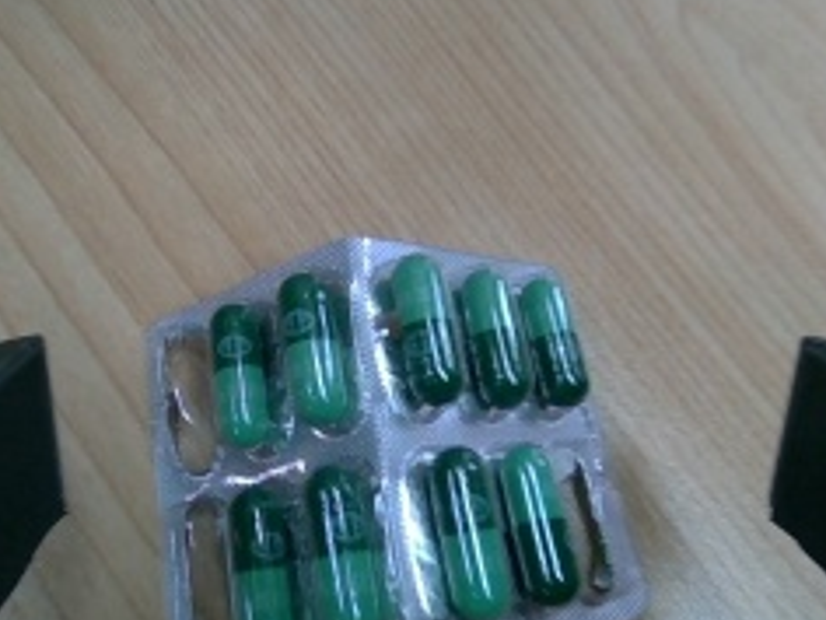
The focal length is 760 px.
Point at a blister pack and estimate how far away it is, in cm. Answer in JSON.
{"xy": [397, 460], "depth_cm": 9.7}
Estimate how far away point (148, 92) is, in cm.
14.3
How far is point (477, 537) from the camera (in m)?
0.09
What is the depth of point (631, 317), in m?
0.13
